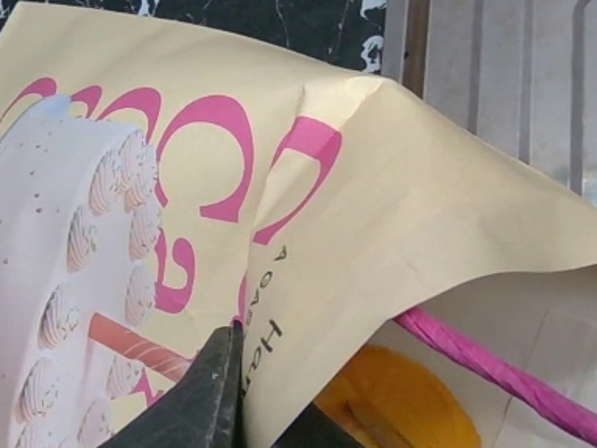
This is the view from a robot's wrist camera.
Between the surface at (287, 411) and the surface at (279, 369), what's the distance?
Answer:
10 mm
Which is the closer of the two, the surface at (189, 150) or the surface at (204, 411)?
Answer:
the surface at (204, 411)
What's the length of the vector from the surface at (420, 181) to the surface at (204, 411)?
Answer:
53 mm
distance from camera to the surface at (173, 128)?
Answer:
173 mm
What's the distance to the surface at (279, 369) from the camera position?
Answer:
104 mm
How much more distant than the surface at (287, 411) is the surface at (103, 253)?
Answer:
80 mm
